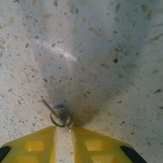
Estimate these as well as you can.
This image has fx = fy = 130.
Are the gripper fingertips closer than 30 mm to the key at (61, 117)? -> yes
